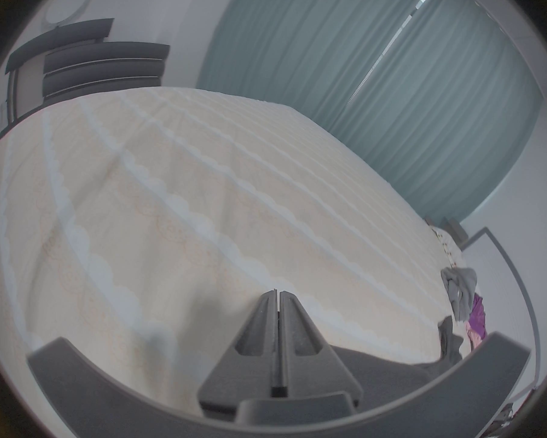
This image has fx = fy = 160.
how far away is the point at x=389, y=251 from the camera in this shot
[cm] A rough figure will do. About 26 centimetres
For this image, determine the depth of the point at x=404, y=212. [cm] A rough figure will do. About 60 centimetres
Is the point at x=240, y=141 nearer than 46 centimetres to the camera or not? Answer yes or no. Yes
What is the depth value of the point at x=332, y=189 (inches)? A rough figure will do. About 12 inches
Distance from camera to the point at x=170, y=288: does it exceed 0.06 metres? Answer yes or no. Yes
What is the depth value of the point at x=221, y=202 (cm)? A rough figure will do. About 15 centimetres
